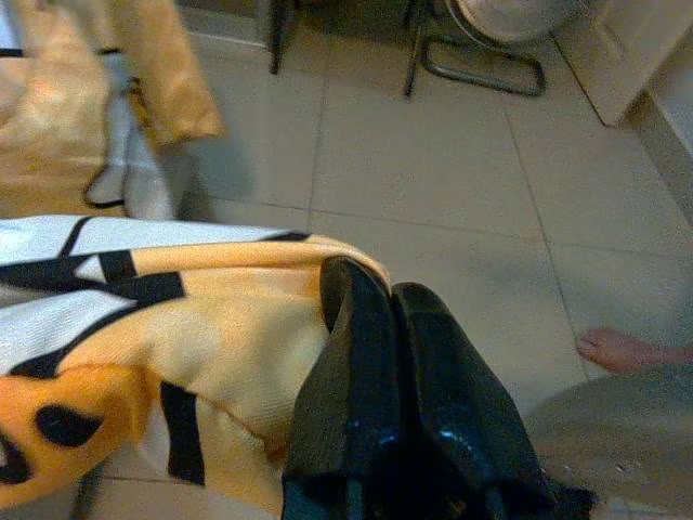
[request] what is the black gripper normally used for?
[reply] it's used for grabbing and holding things.
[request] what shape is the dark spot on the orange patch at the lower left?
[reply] roughly oval
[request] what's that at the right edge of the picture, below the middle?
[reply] it's someone's bare foot on the floor.
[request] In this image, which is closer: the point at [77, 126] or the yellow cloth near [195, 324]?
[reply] the yellow cloth near [195, 324]
